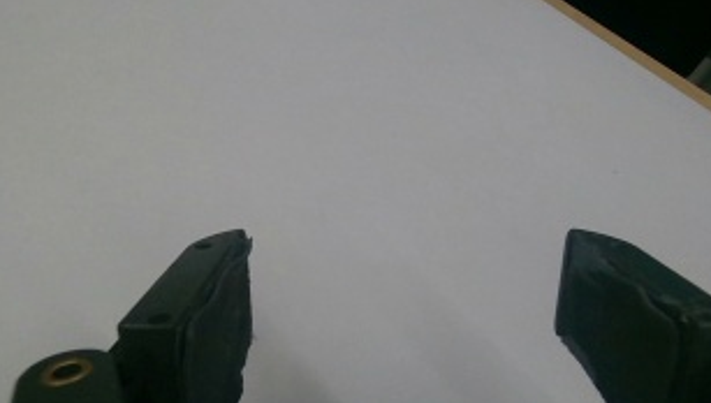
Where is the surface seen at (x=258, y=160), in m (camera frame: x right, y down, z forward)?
(-0.036, -0.015, 0.188)

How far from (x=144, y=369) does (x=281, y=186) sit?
121 millimetres

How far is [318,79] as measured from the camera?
0.237 meters

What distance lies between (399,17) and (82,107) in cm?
19.4

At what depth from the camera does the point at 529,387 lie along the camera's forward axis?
15.2 cm

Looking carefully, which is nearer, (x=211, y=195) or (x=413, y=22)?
(x=211, y=195)

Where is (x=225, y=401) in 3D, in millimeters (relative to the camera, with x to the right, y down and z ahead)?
(-21, 33, 80)

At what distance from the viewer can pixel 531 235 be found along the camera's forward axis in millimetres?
203

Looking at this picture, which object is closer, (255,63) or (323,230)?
(323,230)

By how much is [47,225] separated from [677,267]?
24.0cm

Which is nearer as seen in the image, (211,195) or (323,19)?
(211,195)

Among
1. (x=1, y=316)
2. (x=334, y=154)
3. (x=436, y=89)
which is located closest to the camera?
(x=1, y=316)

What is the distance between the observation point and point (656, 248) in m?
0.219

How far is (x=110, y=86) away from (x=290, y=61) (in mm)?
82

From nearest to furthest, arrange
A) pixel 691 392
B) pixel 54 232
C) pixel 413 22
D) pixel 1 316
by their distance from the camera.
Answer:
pixel 691 392 → pixel 1 316 → pixel 54 232 → pixel 413 22

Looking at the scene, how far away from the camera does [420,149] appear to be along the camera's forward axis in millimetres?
223

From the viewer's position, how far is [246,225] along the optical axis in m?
0.166

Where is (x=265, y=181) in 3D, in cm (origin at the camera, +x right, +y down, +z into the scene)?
(-3.2, -0.7, 18.2)

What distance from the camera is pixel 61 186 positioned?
6.14 inches

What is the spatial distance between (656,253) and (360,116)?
0.471 feet

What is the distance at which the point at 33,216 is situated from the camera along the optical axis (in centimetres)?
14.6

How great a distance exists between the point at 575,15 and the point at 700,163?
23.7 centimetres

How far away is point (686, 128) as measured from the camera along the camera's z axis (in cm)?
31.6
